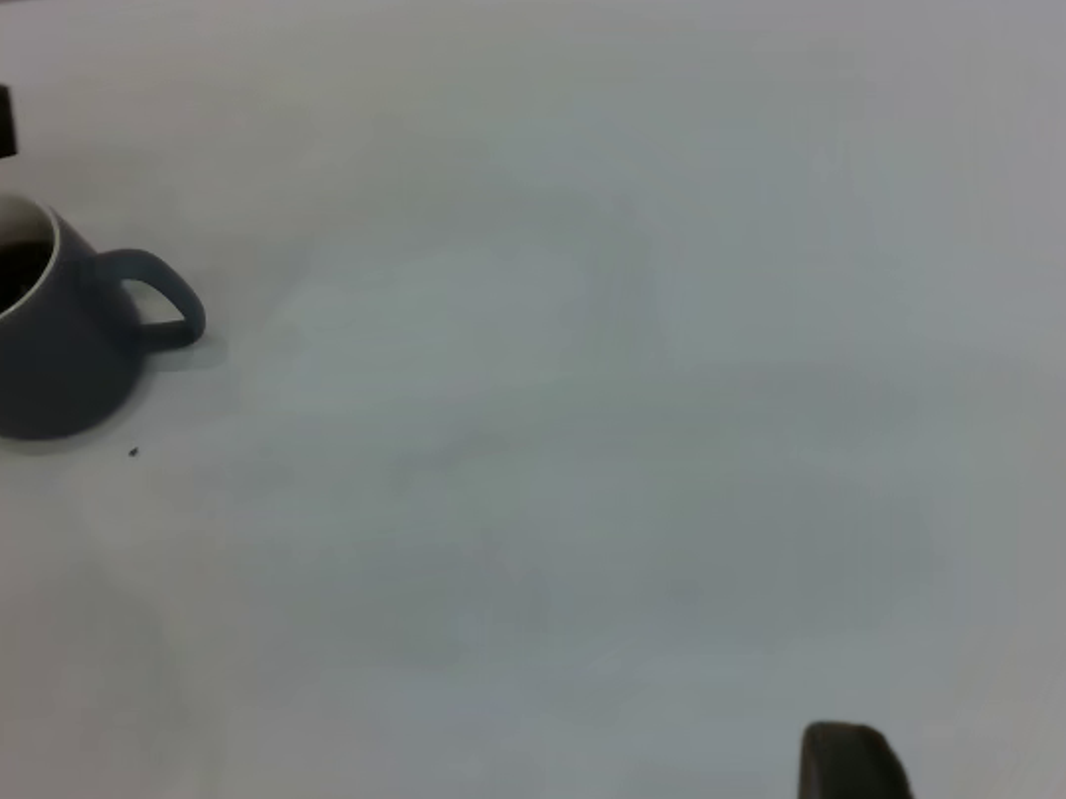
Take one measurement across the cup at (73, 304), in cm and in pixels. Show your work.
Actual size ≈ 9.6 cm
Endpoints: (73, 228), (73, 434)
Size in the image = 434 − 228 = 206 px
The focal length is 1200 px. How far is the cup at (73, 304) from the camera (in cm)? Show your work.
Depth = focal length × actual size ÷ size in the image = 1200 × 9.6 ÷ 206 = 55.9 cm
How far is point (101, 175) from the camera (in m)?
0.638
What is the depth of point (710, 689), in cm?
48.3
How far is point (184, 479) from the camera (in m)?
0.546
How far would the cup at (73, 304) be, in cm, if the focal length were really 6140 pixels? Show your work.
Depth = focal length × actual size ÷ size in the image = 6140 × 9.6 ÷ 206 = 286.1 cm
